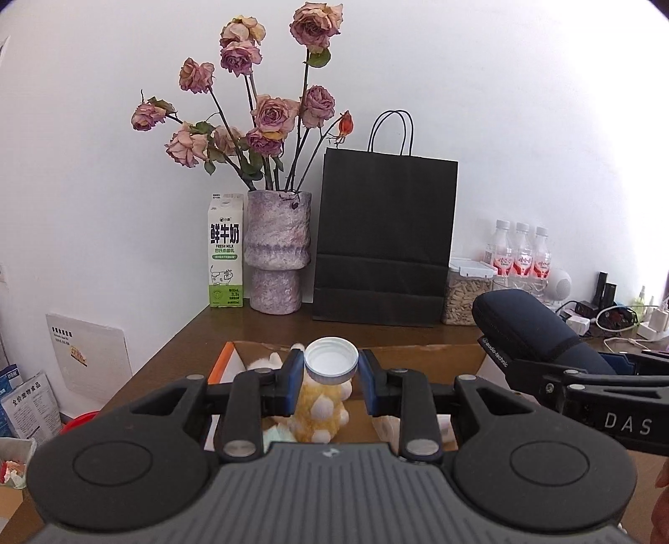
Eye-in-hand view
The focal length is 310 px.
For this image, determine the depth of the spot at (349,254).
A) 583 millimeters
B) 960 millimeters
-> A)
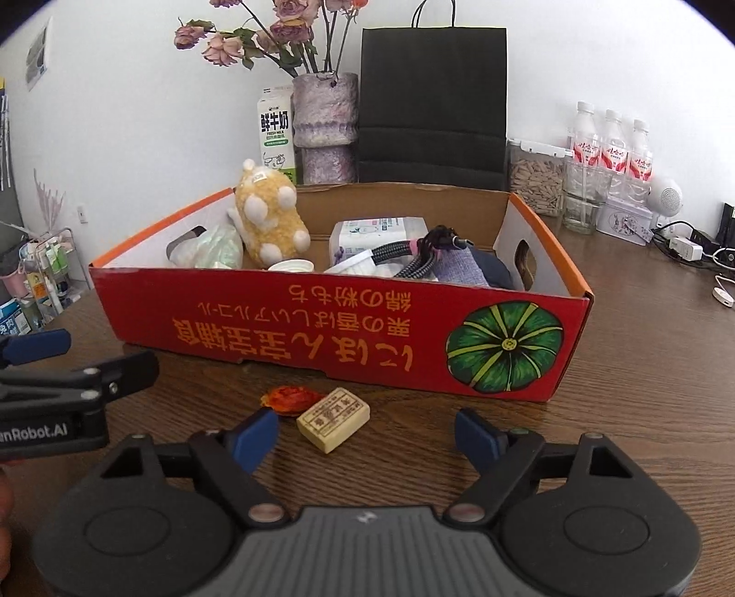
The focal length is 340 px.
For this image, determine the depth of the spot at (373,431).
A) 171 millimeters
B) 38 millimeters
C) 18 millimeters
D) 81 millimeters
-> A)
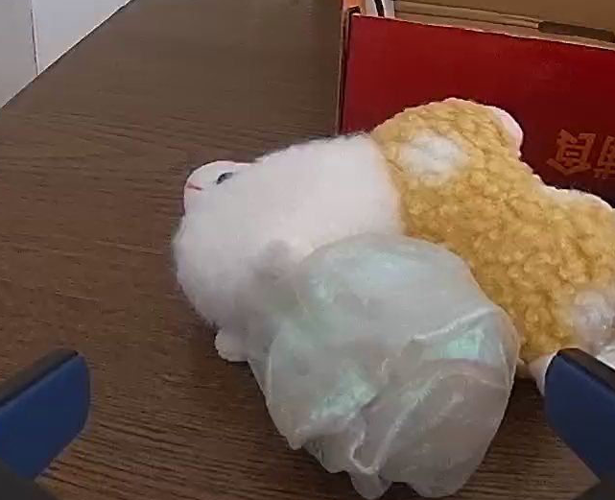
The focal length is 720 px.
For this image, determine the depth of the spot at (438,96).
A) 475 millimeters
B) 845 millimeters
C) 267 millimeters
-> C)
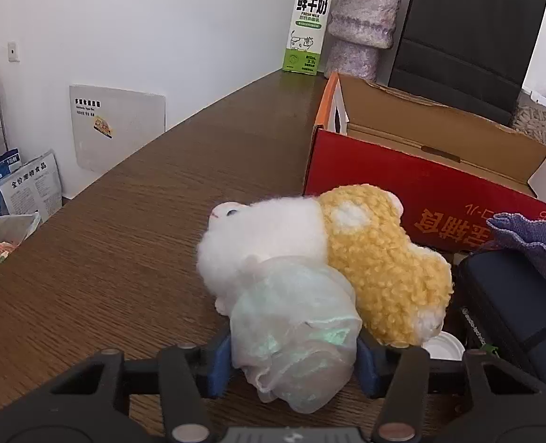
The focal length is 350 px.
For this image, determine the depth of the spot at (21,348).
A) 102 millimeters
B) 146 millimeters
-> B)
